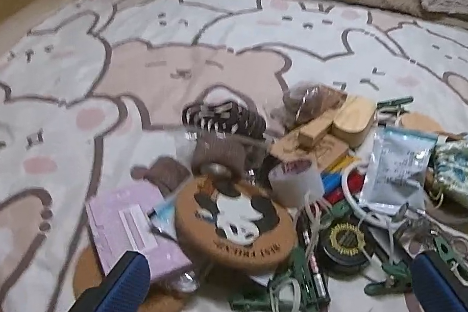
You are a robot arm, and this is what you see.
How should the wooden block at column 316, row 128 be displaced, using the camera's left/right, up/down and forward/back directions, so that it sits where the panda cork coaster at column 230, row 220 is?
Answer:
7.6 centimeters to the left, 8.0 centimeters down, 10.6 centimeters back
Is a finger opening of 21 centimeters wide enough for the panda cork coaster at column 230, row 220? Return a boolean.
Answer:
true
